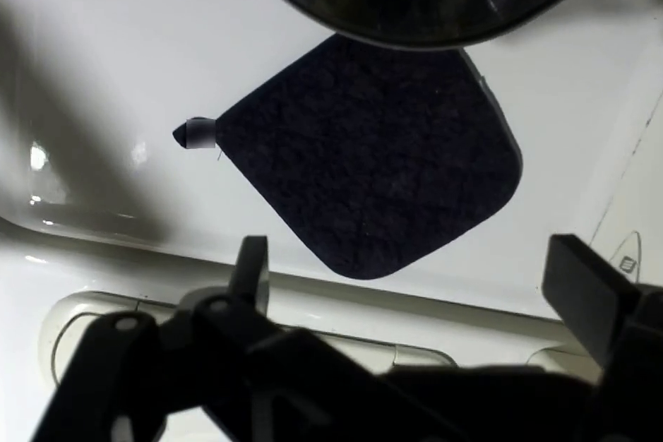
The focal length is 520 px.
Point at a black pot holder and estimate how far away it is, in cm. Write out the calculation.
Position in the image: (367, 139)
Opposite edges: (273, 208), (481, 86)
Apparent size = √((481 − 273)² + (208 − 86)²) = 241 px
Actual size ≈ 16.1 cm
Depth = focal length × actual size / apparent size = 520 × 16.1 / 241 = 34.7 cm
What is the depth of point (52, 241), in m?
0.369
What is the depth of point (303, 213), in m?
0.366
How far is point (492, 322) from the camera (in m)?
0.415
